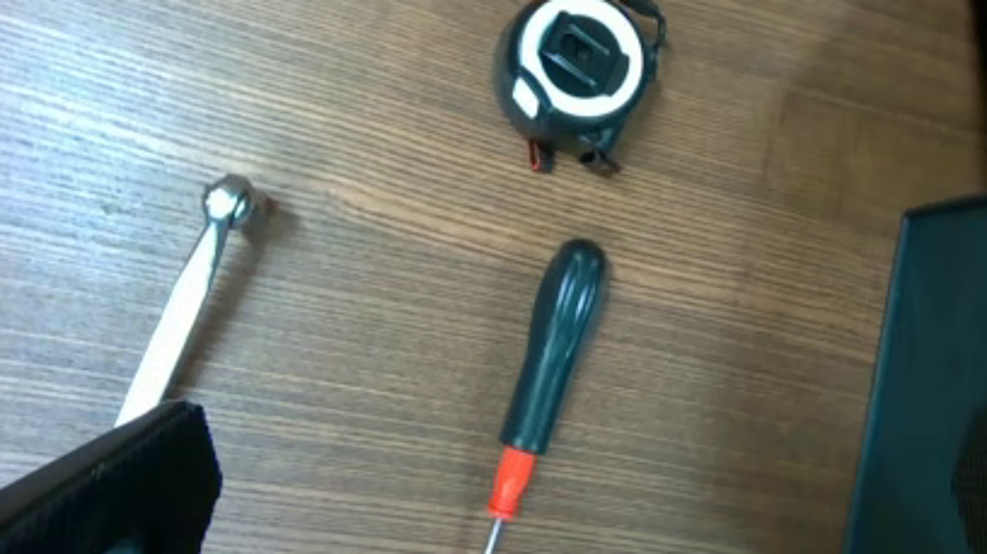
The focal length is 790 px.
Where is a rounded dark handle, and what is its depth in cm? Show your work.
Position in the image: (572, 293)
Edge pixels: (519, 449), (588, 242)
Span in pixels = sqrt((588 - 519)**2 + (449 - 242)**2) = 218 px
True span ~ 7.5 cm
Distance = focal length * true span / span in pixels = 790 * 7.5 / 218 = 27.2 cm
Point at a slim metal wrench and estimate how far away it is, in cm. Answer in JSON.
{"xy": [233, 199], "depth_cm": 24.4}
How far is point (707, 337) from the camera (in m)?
0.307
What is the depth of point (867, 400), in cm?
31.8
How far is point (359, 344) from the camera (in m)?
0.277
